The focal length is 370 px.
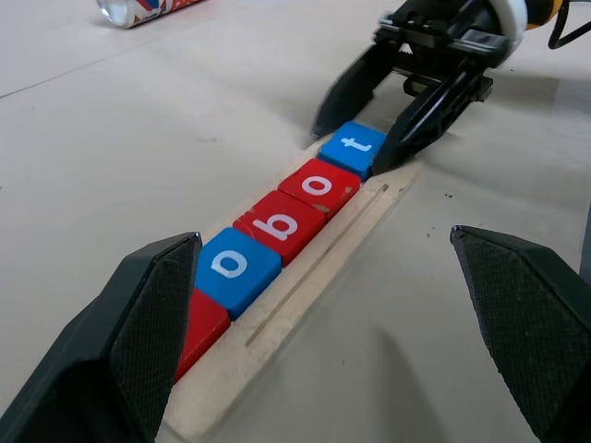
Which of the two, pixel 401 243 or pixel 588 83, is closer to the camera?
pixel 401 243

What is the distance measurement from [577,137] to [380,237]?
0.529ft

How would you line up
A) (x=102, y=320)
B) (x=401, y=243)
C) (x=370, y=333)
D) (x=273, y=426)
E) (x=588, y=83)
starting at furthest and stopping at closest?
(x=588, y=83) > (x=401, y=243) > (x=370, y=333) > (x=273, y=426) > (x=102, y=320)

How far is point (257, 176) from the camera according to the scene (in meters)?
0.20

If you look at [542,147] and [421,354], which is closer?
[421,354]

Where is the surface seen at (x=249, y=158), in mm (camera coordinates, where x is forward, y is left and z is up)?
(212, 26, 36)

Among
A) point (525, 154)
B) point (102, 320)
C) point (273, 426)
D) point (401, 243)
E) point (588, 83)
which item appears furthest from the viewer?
point (588, 83)

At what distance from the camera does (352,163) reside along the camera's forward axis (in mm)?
189

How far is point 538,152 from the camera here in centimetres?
21.2

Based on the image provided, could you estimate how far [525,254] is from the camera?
0.243ft

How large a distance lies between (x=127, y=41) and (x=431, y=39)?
0.29 metres

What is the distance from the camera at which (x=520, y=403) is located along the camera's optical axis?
0.07 meters

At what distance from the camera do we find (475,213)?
0.18 metres

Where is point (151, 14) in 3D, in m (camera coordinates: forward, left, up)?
(0.375, 0.148, 0.215)

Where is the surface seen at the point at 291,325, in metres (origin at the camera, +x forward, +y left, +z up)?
(0.134, 0.001, -0.038)

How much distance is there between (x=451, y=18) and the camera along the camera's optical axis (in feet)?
0.59

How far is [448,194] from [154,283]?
0.522ft

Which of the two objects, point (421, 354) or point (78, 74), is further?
point (78, 74)

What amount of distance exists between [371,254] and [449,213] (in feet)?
0.16

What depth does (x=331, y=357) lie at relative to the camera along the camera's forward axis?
4.97 inches

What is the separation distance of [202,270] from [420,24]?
0.535 feet

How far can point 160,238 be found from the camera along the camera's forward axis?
0.554 feet

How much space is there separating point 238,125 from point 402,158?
107mm
